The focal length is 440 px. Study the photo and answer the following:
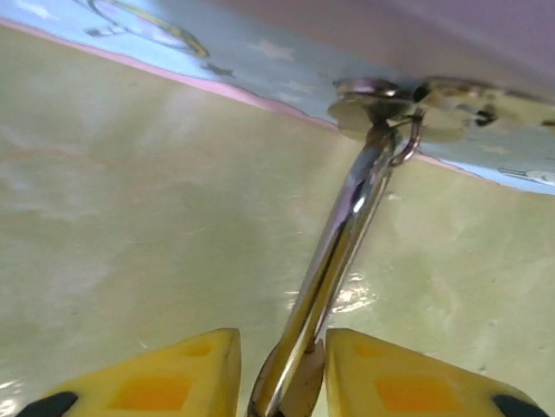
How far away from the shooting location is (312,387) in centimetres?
8.7

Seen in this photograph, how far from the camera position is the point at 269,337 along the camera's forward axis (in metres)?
0.113

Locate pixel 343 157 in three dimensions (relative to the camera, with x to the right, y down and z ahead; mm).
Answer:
(17, -13, 113)

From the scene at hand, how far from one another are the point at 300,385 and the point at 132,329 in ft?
0.134

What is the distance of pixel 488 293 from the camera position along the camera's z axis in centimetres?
13.6

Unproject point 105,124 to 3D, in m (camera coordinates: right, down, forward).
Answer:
(-0.037, -0.018, 0.093)

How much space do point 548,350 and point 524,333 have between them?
1.4cm

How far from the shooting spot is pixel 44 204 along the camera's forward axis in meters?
0.091

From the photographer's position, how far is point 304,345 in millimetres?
85

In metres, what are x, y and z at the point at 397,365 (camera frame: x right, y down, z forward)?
(0.020, 0.026, 0.074)

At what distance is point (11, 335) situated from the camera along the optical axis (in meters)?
0.093

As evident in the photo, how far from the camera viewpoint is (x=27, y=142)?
0.088 m

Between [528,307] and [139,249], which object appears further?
[528,307]

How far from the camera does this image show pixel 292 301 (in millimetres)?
114

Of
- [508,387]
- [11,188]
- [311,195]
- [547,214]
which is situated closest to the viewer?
[508,387]

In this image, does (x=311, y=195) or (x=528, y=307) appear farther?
(x=528, y=307)

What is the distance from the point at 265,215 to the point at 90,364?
0.170 ft

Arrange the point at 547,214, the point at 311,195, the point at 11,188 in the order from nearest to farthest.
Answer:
the point at 11,188 < the point at 311,195 < the point at 547,214

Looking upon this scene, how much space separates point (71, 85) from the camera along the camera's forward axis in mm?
90

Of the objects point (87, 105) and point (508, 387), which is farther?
point (87, 105)

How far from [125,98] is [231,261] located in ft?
0.146

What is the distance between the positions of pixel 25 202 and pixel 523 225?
13.8 centimetres

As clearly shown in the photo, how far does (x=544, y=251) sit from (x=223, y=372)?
0.118 metres
